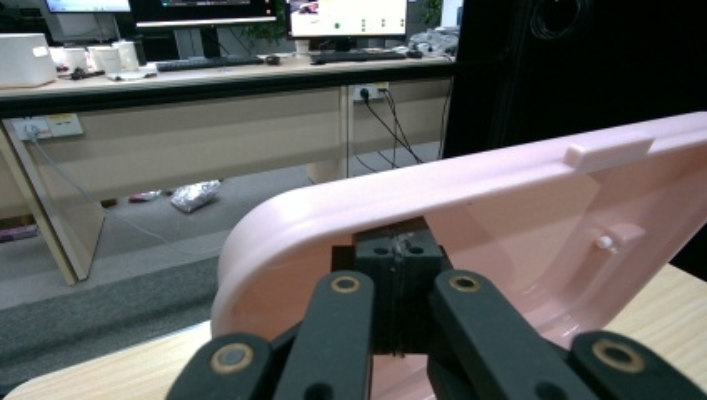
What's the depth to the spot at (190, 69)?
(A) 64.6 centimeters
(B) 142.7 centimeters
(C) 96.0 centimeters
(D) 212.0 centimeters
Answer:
B
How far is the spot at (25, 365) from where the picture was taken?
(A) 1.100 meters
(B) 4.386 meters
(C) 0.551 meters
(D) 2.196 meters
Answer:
A
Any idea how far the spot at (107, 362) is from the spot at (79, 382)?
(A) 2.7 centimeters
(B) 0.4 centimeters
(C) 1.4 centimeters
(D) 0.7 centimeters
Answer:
A
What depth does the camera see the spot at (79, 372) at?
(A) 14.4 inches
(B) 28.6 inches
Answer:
A
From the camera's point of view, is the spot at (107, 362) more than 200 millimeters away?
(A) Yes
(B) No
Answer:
A
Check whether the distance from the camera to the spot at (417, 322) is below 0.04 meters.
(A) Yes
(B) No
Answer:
B
